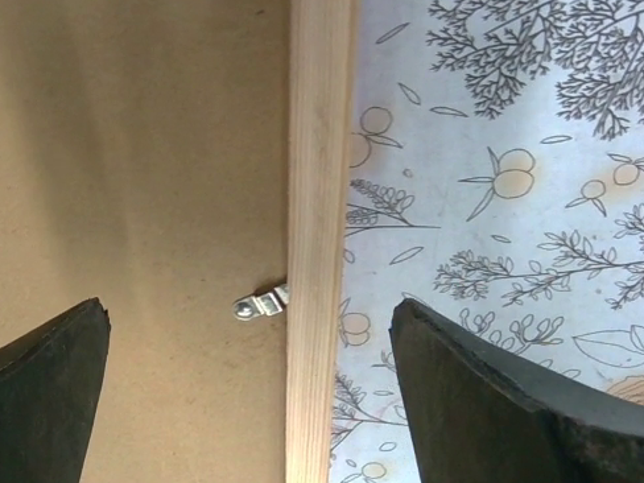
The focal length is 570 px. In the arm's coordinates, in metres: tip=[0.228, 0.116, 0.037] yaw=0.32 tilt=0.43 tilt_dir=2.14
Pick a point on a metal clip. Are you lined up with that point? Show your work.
Metal clip: at (259, 305)
Where the gripper would land: (259, 263)
Error right in the image ≈ -0.001 m
Error up in the image ≈ -0.015 m
Image right, in the arm's axes = (cos(yaw), sin(yaw)) = (cos(0.32), sin(0.32)) = (0.949, 0.315)
Image up, in the arm's axes = (-sin(yaw), cos(yaw)) = (-0.315, 0.949)
Move = error right × image right + error up × image up = -0.001 × (0.949, 0.315) + (-0.015) × (-0.315, 0.949) = (0.004, -0.015) m
New position = tip + move = (0.228, 0.116) + (0.004, -0.015) = (0.232, 0.101) m
Length of the move = √(0.004² + (-0.015)²) = 0.016 m
Lined up (within 0.02 m)? 0.016 < 0.02, so yes
